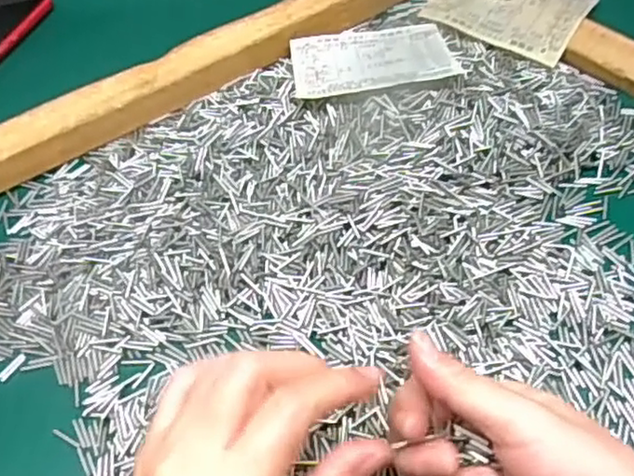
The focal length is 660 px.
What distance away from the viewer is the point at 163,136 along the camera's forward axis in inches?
18.16

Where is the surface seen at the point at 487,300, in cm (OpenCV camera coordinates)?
(9.4, 3.4, 36.5)

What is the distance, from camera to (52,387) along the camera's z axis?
364 mm

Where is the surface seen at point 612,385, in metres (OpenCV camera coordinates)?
(0.149, 0.074, 0.337)

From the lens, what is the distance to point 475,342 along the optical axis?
0.345 metres

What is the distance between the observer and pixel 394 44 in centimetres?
47.9

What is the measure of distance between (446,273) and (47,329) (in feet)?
0.761

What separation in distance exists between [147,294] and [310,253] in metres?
0.097

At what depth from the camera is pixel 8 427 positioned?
1.160ft

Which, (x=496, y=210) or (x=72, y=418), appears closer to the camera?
(x=72, y=418)

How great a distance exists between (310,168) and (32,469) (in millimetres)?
234

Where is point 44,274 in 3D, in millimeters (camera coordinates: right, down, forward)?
(-167, 23, 406)

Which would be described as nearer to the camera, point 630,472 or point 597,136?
point 630,472

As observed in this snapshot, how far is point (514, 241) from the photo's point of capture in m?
0.387

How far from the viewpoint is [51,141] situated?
452 millimetres

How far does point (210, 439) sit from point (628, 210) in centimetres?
29.5

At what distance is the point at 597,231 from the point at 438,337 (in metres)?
0.124

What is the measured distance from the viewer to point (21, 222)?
435 mm

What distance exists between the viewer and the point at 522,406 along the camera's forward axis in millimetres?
249

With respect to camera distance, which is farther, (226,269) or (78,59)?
(78,59)

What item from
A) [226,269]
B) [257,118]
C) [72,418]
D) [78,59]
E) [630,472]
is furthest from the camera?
[78,59]

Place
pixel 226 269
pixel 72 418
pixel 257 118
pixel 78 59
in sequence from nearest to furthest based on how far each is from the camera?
pixel 72 418 < pixel 226 269 < pixel 257 118 < pixel 78 59

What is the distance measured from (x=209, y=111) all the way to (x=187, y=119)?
16 mm
